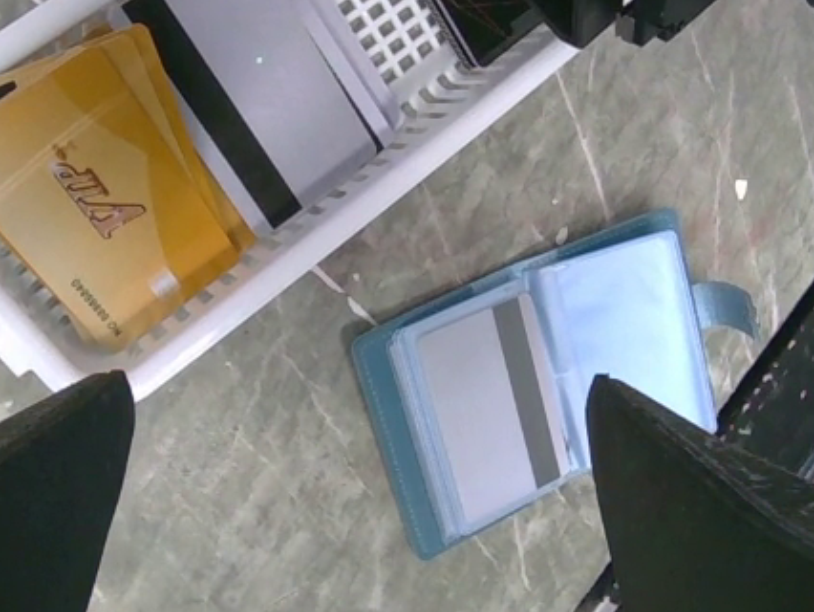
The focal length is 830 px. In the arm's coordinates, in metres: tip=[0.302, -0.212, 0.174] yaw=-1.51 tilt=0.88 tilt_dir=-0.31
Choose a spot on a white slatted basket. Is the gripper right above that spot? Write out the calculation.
White slatted basket: pixel (455, 100)
Where the gripper would land: (215, 320)
Gap right in the picture ~ 0.092 m
Gap up in the picture ~ 0.076 m
Picture right, in the arm's axes = (cos(yaw), sin(yaw)) = (cos(-1.51), sin(-1.51)) = (0.061, -0.998)
Picture up, in the arm's axes = (-sin(yaw), cos(yaw)) = (0.998, 0.061)
Move = gap right * picture right + gap up * picture up = 0.092 * (0.061, -0.998) + 0.076 * (0.998, 0.061) = (0.081, -0.087) m
Target = tip + move = (0.302, -0.212) + (0.081, -0.087) = (0.383, -0.299) m
Distance to move = sqrt(0.081**2 + (-0.087)**2) = 0.119 m
Lined up (within 0.02 m)? 0.119 >= 0.02, so no
